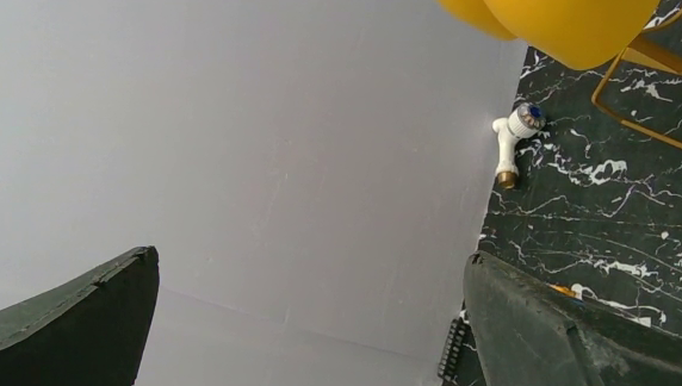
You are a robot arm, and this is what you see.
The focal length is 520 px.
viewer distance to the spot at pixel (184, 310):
57.0 centimeters
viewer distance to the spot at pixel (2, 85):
50.9 centimeters
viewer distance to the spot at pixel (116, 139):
54.7 centimeters
